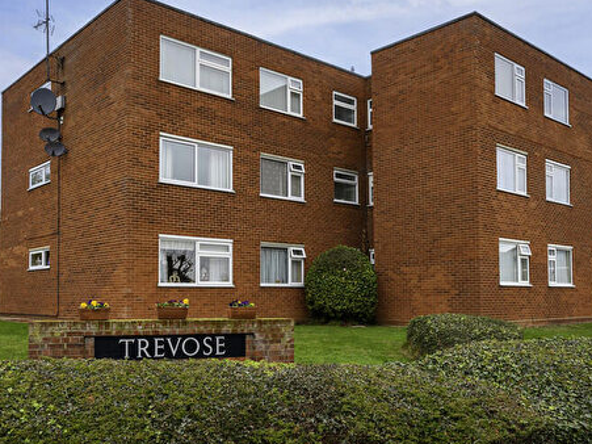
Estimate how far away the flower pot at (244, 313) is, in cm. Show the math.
Opposite edges: (228, 313), (256, 312)
Physical size ≈ 37.9 cm
Apparent size = √((256 - 228)² + (313 - 312)²) = 28 px
Focal length ≈ 610 px
Distance = focal length · physical size / apparent size = 610 · 37.9 / 28 = 825.7 cm
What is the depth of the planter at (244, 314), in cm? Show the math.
Opposite edges: (229, 313), (256, 313)
Physical size ≈ 37.0 cm
Apparent size = 256 - 229 = 27 px
Distance = focal length · physical size / apparent size = 610 · 37.0 / 27 = 835.9 cm
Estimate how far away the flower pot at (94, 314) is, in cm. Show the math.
Opposite edges: (79, 315), (110, 313)
Physical size ≈ 39.2 cm
Apparent size = √((110 - 79)² + (315 - 313)²) = 31 px
Distance = focal length · physical size / apparent size = 610 · 39.2 / 31 = 771.4 cm
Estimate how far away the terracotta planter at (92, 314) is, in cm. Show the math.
Opposite edges: (78, 315), (110, 314)
Physical size ≈ 39.4 cm
Apparent size = √((110 - 78)² + (315 - 314)²) = 32 px
Distance = focal length · physical size / apparent size = 610 · 39.4 / 32 = 751.1 cm
